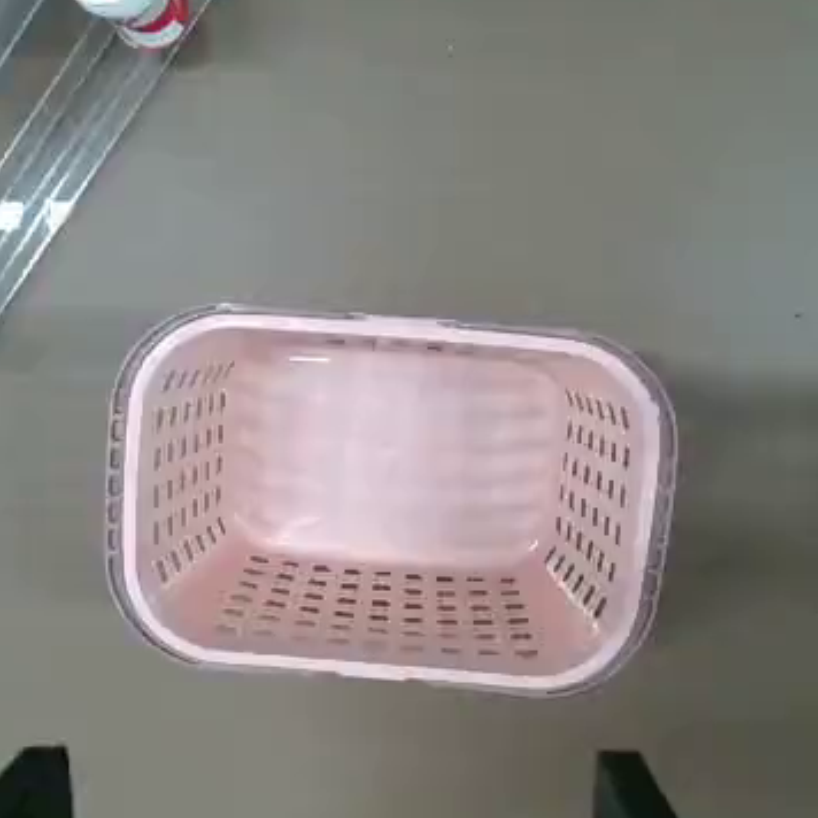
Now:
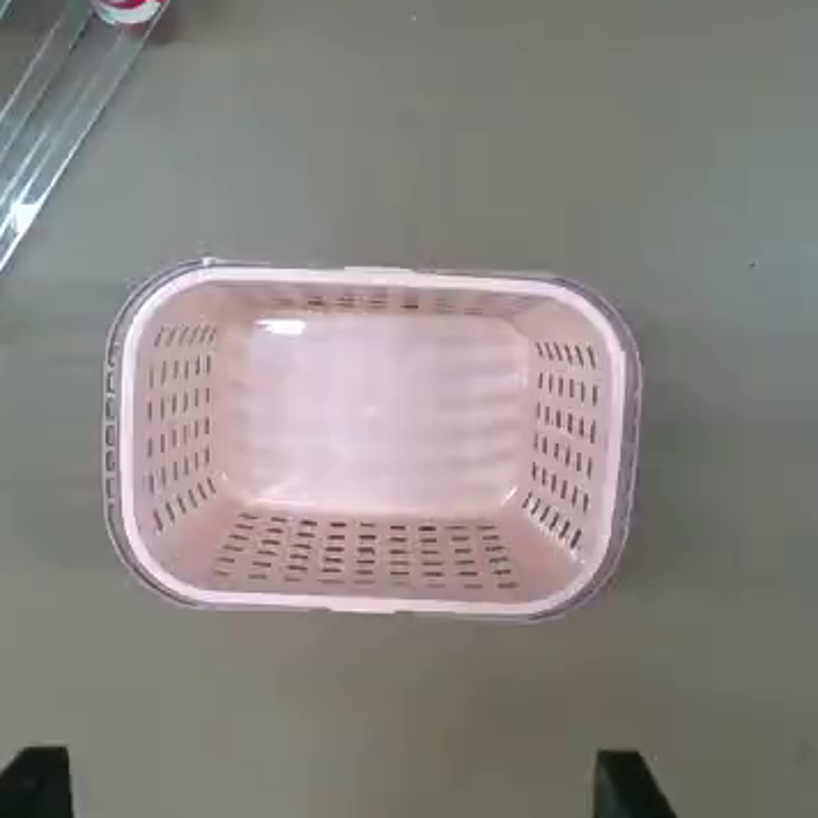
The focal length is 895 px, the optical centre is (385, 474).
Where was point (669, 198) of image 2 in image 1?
[712, 241]
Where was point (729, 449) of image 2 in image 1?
[765, 505]
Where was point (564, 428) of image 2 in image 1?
[592, 486]
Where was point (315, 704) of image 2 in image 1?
[322, 752]
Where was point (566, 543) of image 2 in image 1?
[589, 611]
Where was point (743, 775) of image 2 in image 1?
out of view
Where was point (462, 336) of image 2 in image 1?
[488, 379]
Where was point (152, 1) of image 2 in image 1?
[176, 24]
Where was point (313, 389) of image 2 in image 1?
[331, 429]
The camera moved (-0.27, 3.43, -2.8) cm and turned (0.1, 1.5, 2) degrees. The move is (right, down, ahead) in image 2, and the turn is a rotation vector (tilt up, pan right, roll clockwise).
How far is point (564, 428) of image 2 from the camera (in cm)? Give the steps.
In image 1: (592, 486)
Lens distortion: small
Without the rotation = (592, 486) rotated by (-0.1, -1.5, -2) degrees = (568, 481)
Shift in y = 481 - 428 = 53 px
Pixels from centre = 481 - 474 = 7 px
Depth = (focal length · move down - pixels from centre · move ahead) / shift = (895 · 3.43 - 7 · (-2.8)) / 53 = (3069.85 - (-19.6)) / 53 = 3089.45 / 53 = 58.3 cm
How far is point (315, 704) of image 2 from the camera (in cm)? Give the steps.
In image 1: (322, 752)
Lens distortion: small
Without the rotation = (322, 752) rotated by (-0.1, -1.5, -2) degrees = (308, 757)
Shift in y = 757 - 704 = 53 px
Pixels from centre = 757 - 474 = 283 px
Depth = (focal length · move down - pixels from centre · move ahead) / shift = (895 · 3.43 - 283 · (-2.8)) / 53 = (3069.85 - (-792.4)) / 53 = 3862.25 / 53 = 72.9 cm
